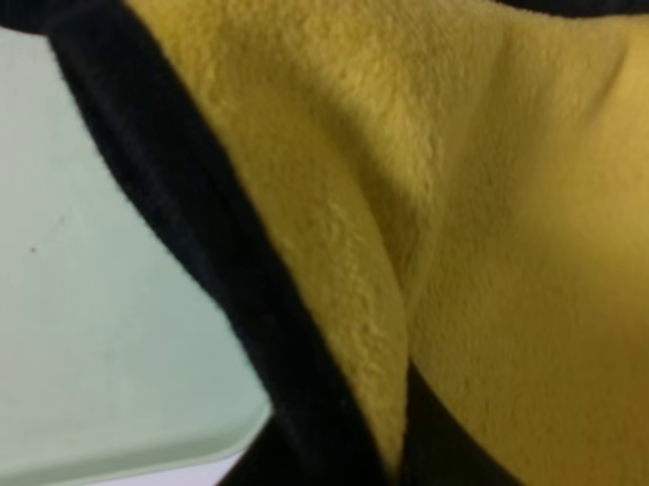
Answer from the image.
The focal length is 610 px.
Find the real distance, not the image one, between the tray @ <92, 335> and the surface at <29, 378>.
Approximately 0.037 metres.
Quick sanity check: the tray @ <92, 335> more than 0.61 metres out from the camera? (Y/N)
N.
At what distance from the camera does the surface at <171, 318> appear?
Approximately 0.236 metres.
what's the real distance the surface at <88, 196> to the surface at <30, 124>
Approximately 0.036 metres.
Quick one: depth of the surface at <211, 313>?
Approximately 0.231 metres.
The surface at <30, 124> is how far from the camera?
Approximately 0.238 metres.
